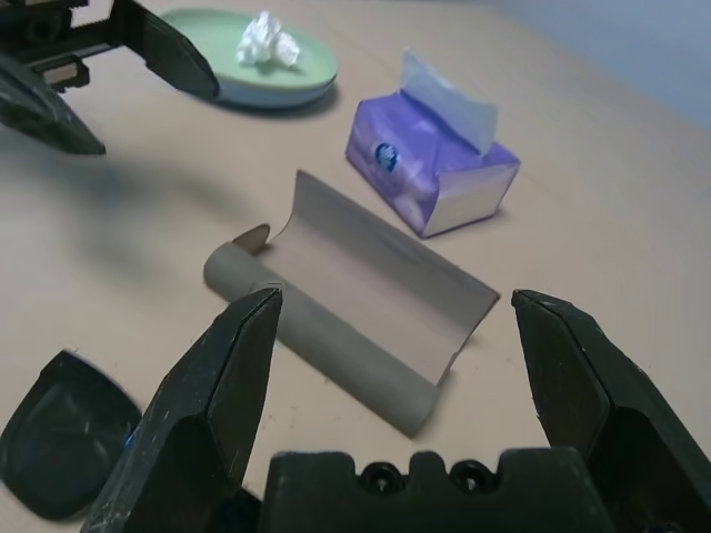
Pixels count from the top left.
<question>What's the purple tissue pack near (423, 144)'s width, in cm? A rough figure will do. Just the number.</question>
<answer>10</answer>
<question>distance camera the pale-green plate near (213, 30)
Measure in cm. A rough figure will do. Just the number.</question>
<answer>49</answer>
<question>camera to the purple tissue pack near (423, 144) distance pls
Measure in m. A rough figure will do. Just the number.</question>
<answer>0.35</answer>
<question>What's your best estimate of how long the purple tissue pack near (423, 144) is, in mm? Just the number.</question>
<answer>145</answer>
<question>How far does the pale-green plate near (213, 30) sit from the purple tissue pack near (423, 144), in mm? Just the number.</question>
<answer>312</answer>
